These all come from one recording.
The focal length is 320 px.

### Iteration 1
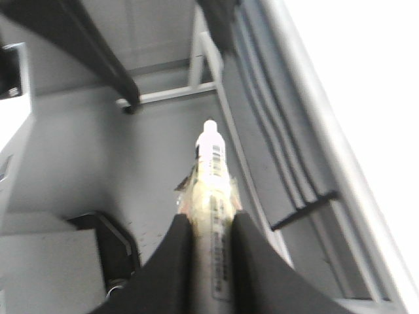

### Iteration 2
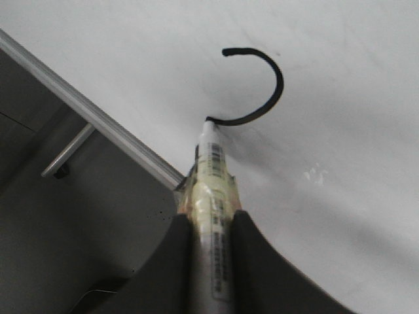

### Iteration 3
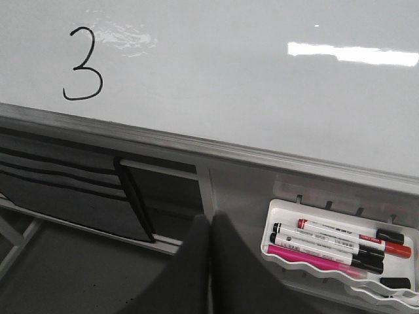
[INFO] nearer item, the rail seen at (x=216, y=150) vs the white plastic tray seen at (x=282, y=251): the rail
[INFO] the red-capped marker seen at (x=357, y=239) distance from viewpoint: 43.7 cm
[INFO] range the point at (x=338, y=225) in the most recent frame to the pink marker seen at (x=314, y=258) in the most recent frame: 6.2 cm
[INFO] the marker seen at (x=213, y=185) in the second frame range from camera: 12.6 cm
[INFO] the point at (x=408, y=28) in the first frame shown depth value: 29.0 cm
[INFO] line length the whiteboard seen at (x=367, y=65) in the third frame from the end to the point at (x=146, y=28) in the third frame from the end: 84.0 cm
